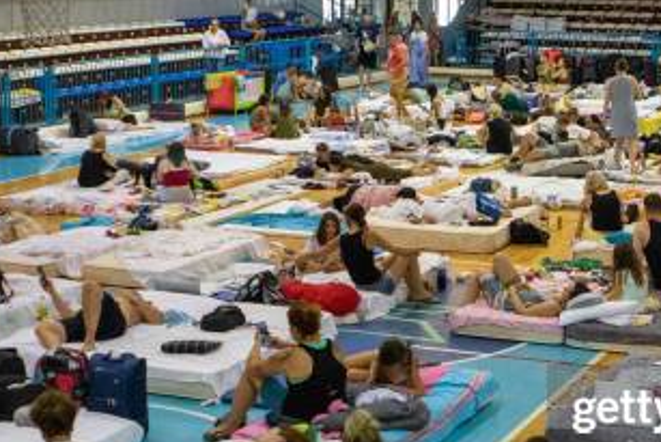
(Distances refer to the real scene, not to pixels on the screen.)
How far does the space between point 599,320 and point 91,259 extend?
5366 millimetres

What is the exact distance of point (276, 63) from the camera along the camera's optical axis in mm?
31895

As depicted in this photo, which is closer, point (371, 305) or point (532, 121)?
point (371, 305)

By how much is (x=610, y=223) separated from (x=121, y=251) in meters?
5.21

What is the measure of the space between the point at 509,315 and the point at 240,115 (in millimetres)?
16124

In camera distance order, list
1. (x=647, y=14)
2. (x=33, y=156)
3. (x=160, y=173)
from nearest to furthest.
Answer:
(x=160, y=173)
(x=33, y=156)
(x=647, y=14)

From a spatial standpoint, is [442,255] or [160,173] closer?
[442,255]

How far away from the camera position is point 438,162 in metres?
21.3

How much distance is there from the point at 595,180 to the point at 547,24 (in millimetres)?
22830

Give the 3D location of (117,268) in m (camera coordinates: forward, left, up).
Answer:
(14.04, 2.06, -0.46)

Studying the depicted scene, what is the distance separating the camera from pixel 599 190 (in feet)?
50.7

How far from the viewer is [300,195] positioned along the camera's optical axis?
18.7 m

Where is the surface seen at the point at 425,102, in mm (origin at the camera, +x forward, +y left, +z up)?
(26216, -1733, 2163)

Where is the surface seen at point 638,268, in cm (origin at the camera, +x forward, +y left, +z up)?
(1227, -267, -41)

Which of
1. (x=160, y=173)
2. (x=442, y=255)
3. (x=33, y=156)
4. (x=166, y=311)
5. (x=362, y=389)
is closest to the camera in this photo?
(x=362, y=389)

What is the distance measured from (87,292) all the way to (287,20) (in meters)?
26.9

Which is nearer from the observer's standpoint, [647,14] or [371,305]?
[371,305]

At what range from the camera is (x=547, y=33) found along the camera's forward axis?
3741cm

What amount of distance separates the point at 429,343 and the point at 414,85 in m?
19.4

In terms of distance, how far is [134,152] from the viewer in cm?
2297

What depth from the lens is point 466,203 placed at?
16253mm

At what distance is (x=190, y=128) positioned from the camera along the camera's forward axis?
2437 centimetres

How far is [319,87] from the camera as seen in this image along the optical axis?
1057 inches
